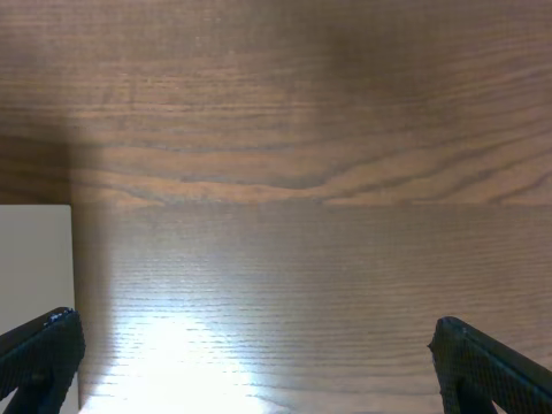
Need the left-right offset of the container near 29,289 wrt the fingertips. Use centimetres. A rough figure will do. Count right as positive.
-16
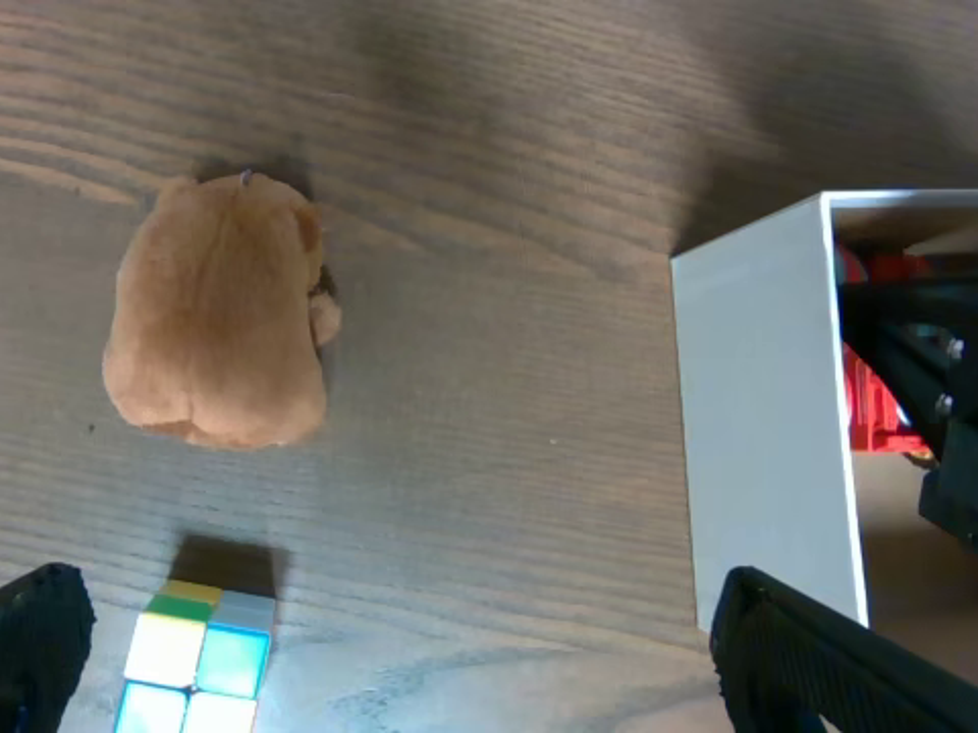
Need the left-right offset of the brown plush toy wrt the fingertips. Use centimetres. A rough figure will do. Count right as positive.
-6
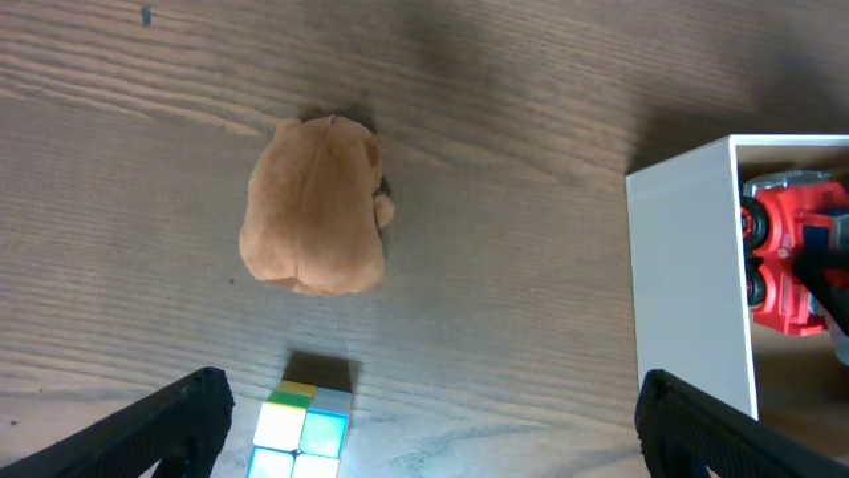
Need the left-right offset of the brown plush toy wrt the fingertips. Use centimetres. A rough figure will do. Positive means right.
-6
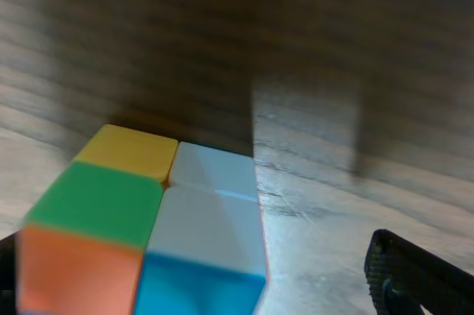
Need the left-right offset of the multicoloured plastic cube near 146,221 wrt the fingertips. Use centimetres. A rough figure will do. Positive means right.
-1
